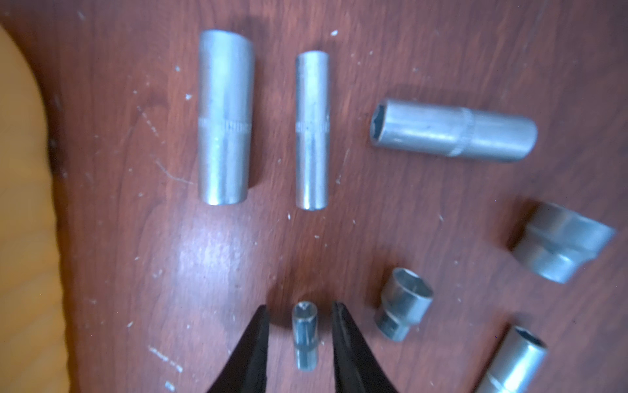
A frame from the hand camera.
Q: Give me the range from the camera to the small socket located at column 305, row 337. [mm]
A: 92
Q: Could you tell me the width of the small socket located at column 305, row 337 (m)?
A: 0.010
